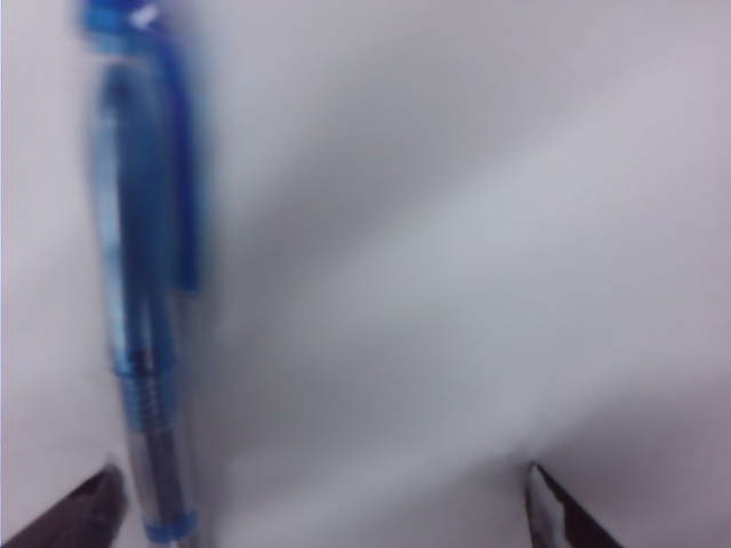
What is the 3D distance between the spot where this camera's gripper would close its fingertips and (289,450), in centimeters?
1.7

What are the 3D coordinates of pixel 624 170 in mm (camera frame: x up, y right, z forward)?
(16, 40, 83)

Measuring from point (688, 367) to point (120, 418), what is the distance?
11.3 centimetres

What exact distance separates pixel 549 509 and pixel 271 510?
0.202ft

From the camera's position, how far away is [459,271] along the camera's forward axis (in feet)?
0.301

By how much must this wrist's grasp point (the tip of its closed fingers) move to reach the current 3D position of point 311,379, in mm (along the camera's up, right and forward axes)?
(16, -3, 7)

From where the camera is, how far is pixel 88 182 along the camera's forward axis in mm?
93

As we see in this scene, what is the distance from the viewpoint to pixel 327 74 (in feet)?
0.271

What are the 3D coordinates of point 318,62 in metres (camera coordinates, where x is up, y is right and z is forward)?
(0.033, -0.009, 0.082)

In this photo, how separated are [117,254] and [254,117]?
35 millimetres

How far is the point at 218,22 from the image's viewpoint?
0.082 m

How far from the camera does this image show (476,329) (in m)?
0.095

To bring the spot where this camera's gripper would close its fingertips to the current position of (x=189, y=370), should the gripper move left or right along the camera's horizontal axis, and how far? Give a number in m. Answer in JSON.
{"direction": "left", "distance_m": 0.028}

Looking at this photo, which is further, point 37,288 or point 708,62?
point 37,288

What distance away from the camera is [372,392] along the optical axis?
103 millimetres

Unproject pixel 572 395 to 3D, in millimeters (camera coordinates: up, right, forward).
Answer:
(-23, 38, 98)

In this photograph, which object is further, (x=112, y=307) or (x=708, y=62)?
(x=112, y=307)

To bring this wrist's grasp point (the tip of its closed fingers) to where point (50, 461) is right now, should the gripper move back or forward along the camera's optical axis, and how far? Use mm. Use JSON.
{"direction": "forward", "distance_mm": 23}

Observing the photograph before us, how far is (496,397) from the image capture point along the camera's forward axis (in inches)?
3.94

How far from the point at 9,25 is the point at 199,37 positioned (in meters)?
0.033

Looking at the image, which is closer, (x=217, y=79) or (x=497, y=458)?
(x=217, y=79)

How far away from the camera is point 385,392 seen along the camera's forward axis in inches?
4.03

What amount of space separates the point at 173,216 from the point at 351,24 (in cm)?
4.4

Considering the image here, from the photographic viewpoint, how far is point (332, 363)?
10.1 centimetres
